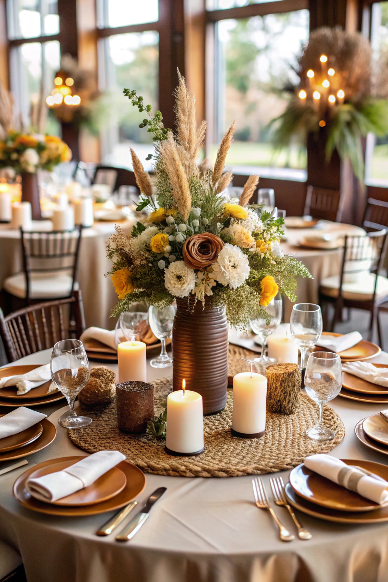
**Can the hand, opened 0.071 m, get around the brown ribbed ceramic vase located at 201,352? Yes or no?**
No

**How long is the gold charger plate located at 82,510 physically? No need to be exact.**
Probably 0.3 m.

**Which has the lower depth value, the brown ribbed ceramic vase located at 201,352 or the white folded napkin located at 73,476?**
Pretty sure it's the white folded napkin.

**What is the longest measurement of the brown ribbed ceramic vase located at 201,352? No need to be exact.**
My estimate is 0.3 m.

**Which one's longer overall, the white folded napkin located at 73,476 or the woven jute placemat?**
The bigger one is the woven jute placemat.

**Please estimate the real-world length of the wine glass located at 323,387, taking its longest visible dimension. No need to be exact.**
It's about 0.2 m long.

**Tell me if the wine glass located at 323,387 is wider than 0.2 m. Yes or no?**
No

